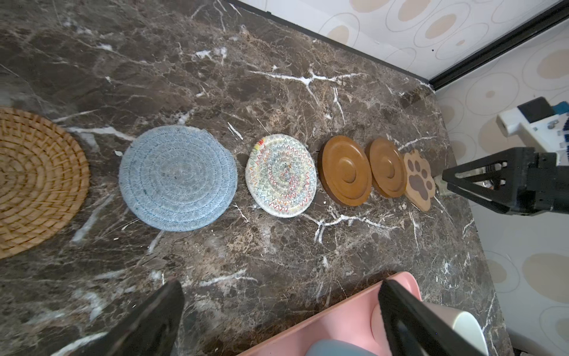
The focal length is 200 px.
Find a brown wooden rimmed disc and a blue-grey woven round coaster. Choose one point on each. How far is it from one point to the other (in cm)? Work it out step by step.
Brown wooden rimmed disc: at (344, 171), depth ≈ 32.1 cm
Blue-grey woven round coaster: at (178, 169), depth ≈ 20.2 cm
Offset in the image plane ≈ 20.6 cm
Depth offset = 32.1 − 20.2 = 11.9 cm
Straight-line distance = √(offset in the image plane² + depth offset²) = √(20.6² + 11.9²) = 23.8 cm
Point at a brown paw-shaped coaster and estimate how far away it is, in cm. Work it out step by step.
Pixel: (419, 192)
Opposite edges: (418, 151), (421, 210)
Span in the image = √((421 − 418)² + (210 − 151)²) = 59 px
Actual span ≈ 12.6 cm
Depth = focal length × actual span ÷ span in the image = 200 × 12.6 ÷ 59 = 42.7 cm
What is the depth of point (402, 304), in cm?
7.8
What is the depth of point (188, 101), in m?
0.230
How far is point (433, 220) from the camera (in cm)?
43.0
